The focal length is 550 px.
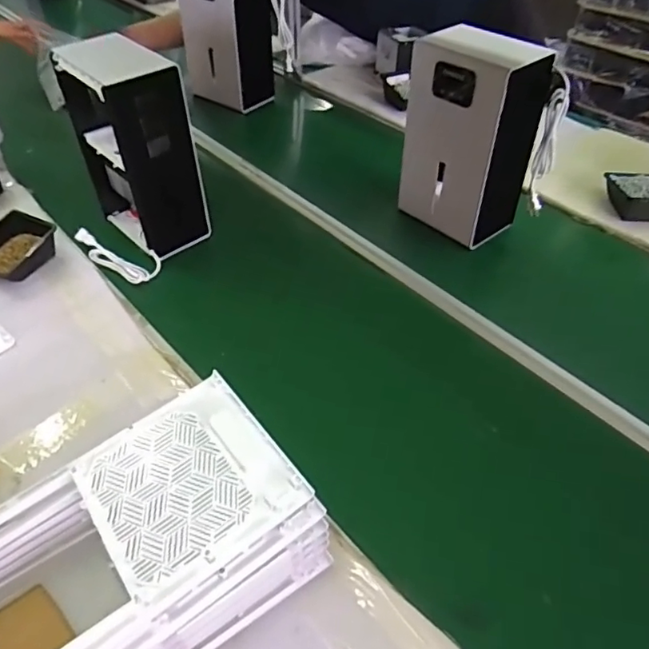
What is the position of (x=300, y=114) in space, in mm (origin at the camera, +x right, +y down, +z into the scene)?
(-79, -676, 1777)

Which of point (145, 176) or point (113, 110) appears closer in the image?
point (113, 110)

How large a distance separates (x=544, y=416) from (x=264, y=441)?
0.433 metres

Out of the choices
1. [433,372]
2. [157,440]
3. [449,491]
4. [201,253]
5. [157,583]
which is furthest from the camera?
[201,253]

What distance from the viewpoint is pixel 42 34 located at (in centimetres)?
167.0

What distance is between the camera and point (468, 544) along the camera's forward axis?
2.721 ft

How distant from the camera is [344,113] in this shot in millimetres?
1711

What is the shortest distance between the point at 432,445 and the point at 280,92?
4.145 feet

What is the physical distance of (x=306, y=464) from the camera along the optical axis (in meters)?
1.010

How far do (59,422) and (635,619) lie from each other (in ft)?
2.602

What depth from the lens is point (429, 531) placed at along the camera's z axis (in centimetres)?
88.1

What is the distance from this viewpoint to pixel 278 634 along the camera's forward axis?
2.043 feet

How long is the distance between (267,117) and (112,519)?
1483 millimetres

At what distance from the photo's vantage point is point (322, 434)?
102.2 cm

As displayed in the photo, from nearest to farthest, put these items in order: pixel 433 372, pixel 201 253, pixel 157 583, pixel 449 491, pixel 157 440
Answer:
1. pixel 157 583
2. pixel 157 440
3. pixel 449 491
4. pixel 433 372
5. pixel 201 253

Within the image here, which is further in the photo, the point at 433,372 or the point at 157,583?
the point at 433,372

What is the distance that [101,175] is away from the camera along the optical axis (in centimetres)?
112.9

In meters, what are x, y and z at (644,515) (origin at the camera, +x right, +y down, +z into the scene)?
(0.371, 0.221, 0.638)

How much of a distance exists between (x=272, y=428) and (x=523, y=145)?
70.6cm

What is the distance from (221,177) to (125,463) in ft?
2.309

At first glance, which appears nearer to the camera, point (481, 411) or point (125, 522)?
point (125, 522)

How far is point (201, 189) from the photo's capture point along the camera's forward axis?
3.547 ft

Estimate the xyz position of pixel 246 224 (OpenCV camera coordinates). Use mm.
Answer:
(-160, -205, 1133)
